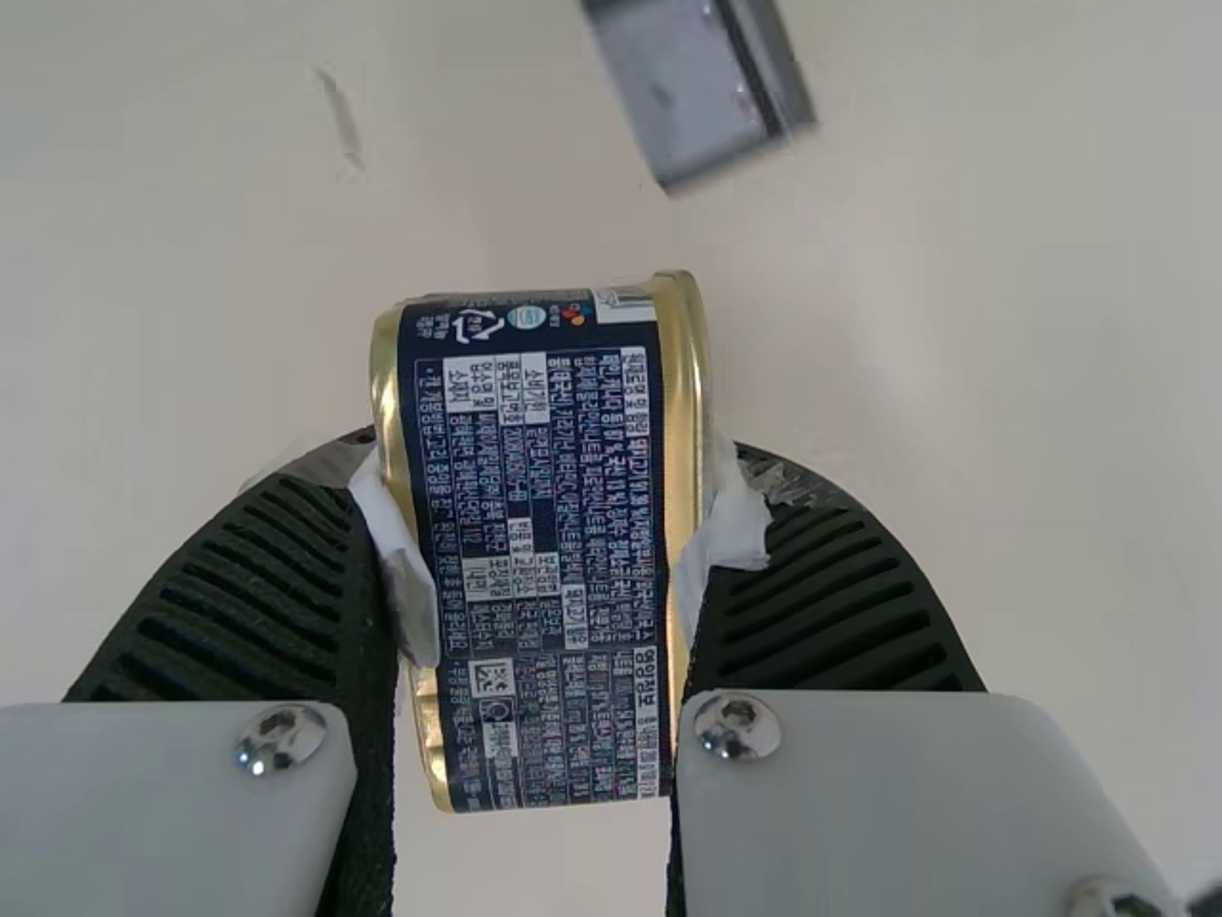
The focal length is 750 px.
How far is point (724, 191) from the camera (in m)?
0.212
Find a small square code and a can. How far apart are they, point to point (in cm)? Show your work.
Small square code: at (493, 677), depth: about 10.9 cm
Can: at (621, 631), depth: about 10.9 cm
Gap in the image plane: about 2.0 cm
Depth gap = 10.9 - 10.9 = 0.0 cm
Total distance = sqrt(gap in the image plane^2 + depth gap^2) = sqrt(2.0^2 + 0.0^2) = 2.0 cm
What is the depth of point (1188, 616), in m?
0.279
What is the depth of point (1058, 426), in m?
0.250
